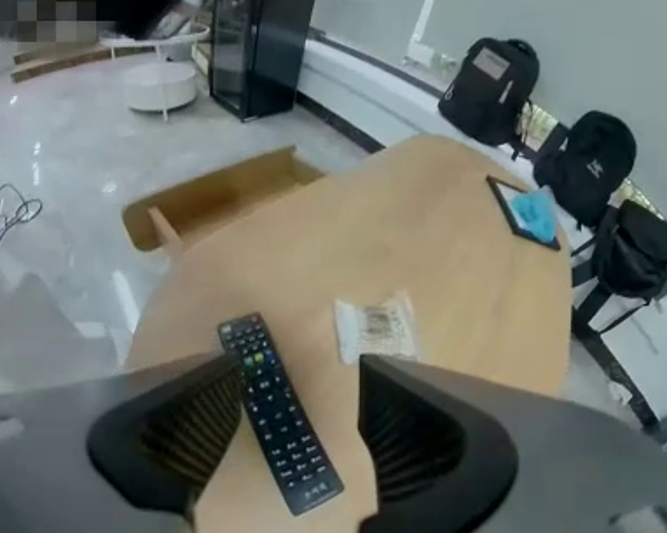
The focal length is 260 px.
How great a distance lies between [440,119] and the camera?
102.2 cm

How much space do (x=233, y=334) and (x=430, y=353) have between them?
21.1 cm

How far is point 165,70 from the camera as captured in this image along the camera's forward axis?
103.1cm

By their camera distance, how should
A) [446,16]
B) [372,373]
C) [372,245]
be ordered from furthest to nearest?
[446,16], [372,245], [372,373]

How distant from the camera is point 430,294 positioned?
0.34m

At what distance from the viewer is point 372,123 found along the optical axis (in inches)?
49.35

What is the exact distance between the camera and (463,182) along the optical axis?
561mm

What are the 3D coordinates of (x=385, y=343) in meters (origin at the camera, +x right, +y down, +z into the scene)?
(0.050, 0.074, 0.254)

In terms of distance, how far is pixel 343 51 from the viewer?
1347 mm

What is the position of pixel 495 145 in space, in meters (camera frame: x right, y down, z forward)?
(0.704, -0.487, 0.974)

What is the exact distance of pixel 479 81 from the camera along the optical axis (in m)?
0.82

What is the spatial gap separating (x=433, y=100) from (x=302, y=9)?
84.1 cm

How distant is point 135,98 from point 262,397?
1.55m

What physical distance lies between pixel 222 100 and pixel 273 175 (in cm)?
115.1

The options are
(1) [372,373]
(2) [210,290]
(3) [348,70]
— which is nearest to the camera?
(1) [372,373]

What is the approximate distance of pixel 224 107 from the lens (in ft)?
4.18

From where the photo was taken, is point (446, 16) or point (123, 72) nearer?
point (446, 16)

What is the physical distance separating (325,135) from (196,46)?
129.4cm

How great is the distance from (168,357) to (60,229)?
2.846 ft

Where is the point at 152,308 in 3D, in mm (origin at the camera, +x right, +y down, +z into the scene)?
(-179, 47, 229)

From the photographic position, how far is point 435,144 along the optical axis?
0.65m

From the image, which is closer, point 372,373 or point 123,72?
point 372,373

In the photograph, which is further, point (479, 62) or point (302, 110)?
point (302, 110)
